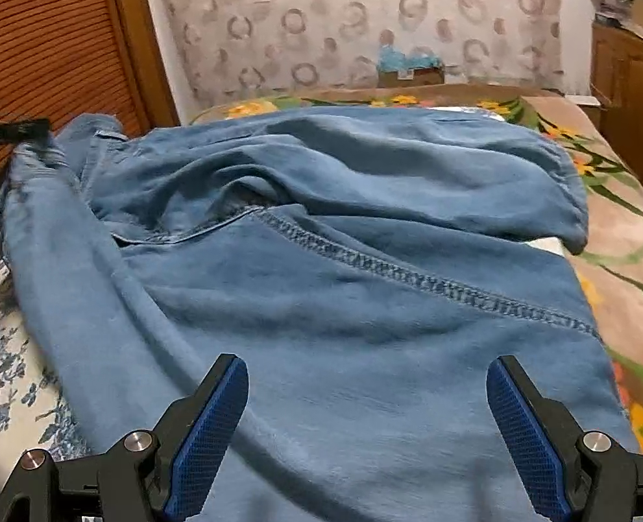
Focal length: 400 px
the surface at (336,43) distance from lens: 189 cm
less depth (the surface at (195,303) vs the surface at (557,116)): The surface at (195,303)
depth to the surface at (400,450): 16 cm
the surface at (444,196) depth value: 29 cm
